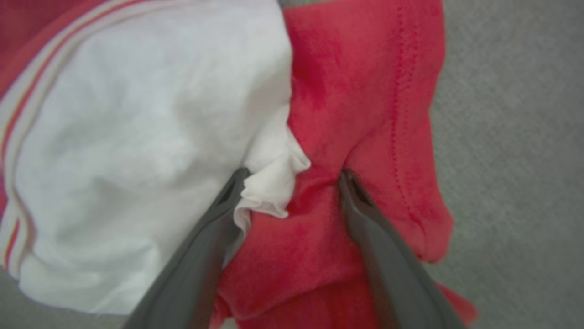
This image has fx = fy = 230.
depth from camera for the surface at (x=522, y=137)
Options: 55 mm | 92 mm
92 mm
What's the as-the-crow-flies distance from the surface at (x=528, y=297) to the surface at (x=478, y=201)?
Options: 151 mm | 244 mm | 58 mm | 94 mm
58 mm
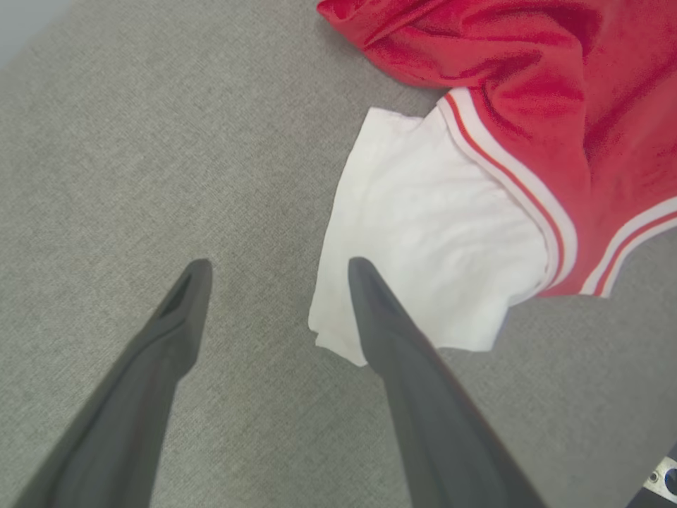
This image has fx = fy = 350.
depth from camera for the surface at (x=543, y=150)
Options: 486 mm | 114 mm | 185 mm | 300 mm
185 mm
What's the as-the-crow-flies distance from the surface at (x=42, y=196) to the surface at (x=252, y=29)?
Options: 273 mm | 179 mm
179 mm
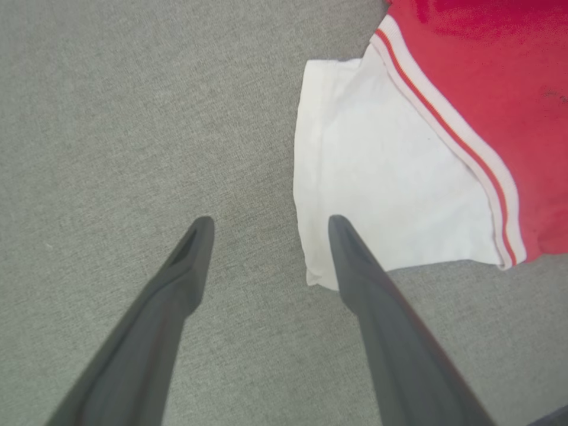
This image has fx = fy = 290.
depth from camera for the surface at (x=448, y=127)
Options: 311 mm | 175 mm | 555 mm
175 mm
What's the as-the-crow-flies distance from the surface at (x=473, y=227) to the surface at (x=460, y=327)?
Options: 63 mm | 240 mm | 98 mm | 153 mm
63 mm
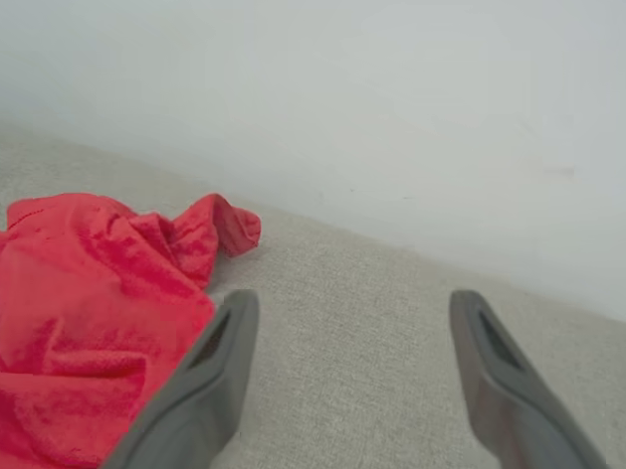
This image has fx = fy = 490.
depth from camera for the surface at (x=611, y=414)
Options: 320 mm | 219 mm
320 mm
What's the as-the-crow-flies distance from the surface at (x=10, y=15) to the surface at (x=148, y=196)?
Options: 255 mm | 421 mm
421 mm
